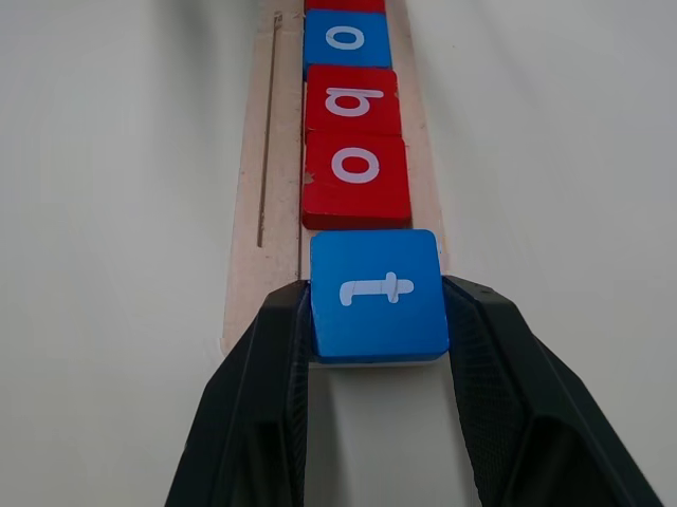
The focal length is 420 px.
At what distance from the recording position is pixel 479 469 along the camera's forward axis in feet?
0.26

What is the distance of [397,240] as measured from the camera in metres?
0.10

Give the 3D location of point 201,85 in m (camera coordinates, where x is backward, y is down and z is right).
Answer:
(-0.152, -0.062, -0.048)

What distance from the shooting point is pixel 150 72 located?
15.6 cm

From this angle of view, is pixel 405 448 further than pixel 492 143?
No

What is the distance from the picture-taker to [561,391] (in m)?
0.06

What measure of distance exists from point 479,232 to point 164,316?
0.10 m

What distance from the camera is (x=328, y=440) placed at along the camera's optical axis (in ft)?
0.32

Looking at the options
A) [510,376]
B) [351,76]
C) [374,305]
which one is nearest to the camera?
[510,376]

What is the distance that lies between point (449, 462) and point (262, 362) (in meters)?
0.06

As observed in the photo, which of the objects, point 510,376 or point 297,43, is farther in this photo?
point 297,43

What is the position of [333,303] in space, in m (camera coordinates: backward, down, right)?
(-0.089, 0.011, 0.000)

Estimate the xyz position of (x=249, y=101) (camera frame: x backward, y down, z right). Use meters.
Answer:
(-0.132, -0.048, -0.026)

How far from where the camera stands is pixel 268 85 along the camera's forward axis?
134mm

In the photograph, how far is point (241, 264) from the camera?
0.349ft

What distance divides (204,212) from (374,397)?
7.4 centimetres

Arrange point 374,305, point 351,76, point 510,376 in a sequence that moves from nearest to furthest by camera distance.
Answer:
point 510,376 → point 374,305 → point 351,76

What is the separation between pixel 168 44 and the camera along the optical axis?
0.524ft

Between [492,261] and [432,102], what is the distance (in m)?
0.07

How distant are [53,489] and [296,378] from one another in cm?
7.4

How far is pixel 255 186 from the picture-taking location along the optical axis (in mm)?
117

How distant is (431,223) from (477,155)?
0.141 feet

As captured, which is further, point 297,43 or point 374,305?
point 297,43
